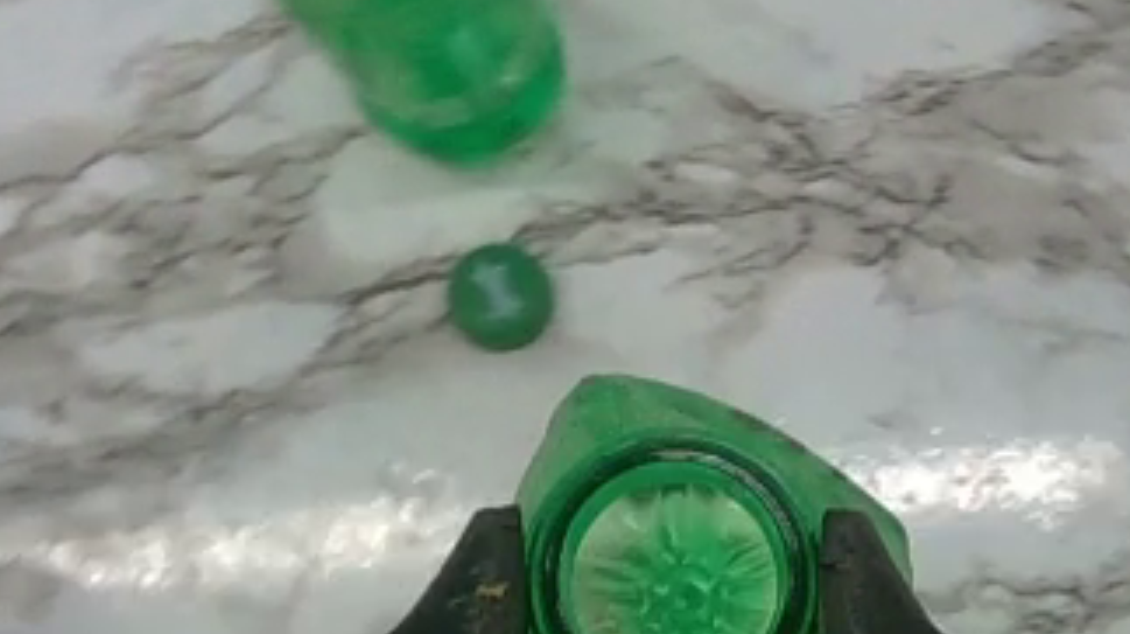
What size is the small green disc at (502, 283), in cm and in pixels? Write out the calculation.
True span ≈ 3.0 cm
Endpoints: (502, 243), (502, 348)
Span in the image = 348 - 243 = 105 px
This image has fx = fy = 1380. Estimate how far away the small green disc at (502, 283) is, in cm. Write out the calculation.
Distance from the camera = focal length * true span / span in the image = 1380 * 3.0 / 105 = 39.4 cm
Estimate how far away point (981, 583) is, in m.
0.386
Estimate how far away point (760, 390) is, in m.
0.396
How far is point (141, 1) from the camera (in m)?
0.421
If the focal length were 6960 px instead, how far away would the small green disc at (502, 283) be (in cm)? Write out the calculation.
Distance from the camera = focal length * true span / span in the image = 6960 * 3.0 / 105 = 198.9 cm
